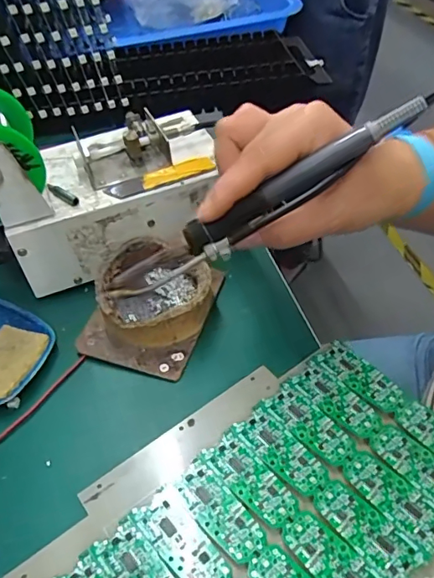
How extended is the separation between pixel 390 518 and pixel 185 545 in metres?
0.11

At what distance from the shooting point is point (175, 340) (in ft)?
1.19

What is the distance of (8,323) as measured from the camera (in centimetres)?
38.5

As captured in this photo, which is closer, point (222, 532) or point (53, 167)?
point (222, 532)

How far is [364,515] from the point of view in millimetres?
271

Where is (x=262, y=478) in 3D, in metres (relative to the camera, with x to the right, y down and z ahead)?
(0.027, 0.111, 0.288)

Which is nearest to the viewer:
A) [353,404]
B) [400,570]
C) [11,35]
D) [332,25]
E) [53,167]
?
[400,570]

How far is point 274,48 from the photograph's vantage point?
63.9cm

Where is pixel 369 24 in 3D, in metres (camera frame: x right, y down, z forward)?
(0.243, -0.421, 0.811)

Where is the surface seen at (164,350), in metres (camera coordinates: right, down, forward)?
(-0.038, 0.045, 0.360)

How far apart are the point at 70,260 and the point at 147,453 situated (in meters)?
0.16

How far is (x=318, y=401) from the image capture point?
320 mm

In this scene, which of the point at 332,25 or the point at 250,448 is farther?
the point at 332,25

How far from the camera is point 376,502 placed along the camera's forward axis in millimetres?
276

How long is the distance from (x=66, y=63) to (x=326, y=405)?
42.9 centimetres

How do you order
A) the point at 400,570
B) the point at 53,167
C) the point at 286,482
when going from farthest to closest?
1. the point at 53,167
2. the point at 286,482
3. the point at 400,570

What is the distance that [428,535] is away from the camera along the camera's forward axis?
0.858ft

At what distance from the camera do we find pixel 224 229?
0.29 m

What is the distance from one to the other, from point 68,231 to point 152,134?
0.338ft

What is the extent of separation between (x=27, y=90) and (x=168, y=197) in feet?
0.86

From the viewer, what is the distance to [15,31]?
1.621 feet

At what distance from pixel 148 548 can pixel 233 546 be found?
4.6 centimetres

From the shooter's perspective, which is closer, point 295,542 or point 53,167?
point 295,542
